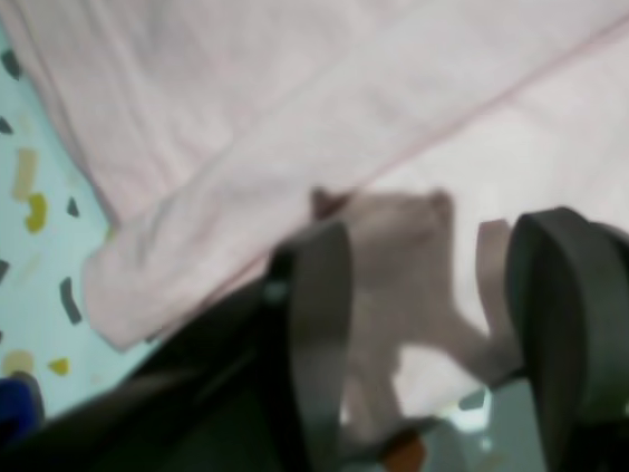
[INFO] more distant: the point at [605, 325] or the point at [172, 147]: The point at [172, 147].
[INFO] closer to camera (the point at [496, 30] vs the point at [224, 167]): The point at [496, 30].
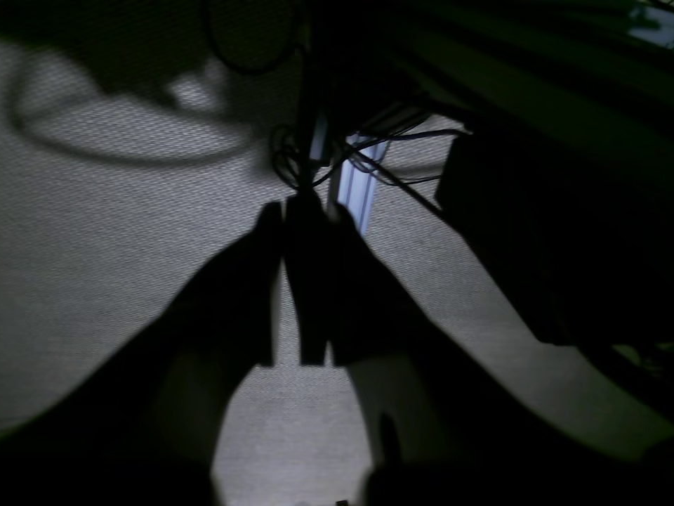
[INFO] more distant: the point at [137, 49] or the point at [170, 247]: The point at [170, 247].
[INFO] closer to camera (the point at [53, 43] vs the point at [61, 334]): The point at [53, 43].
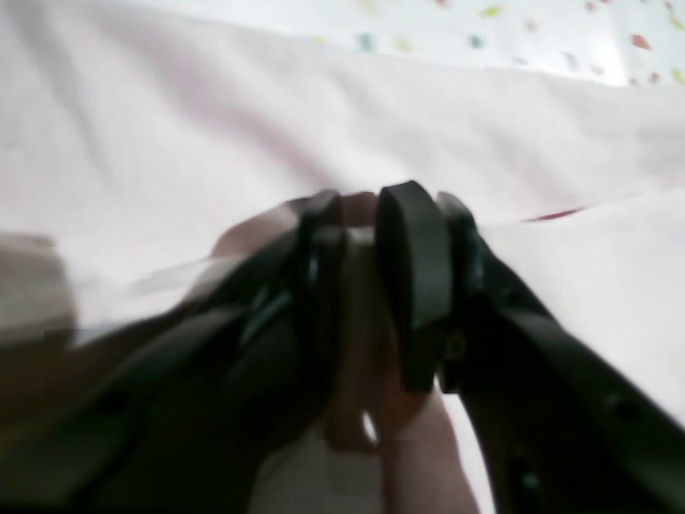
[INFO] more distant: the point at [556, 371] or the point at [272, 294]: The point at [272, 294].
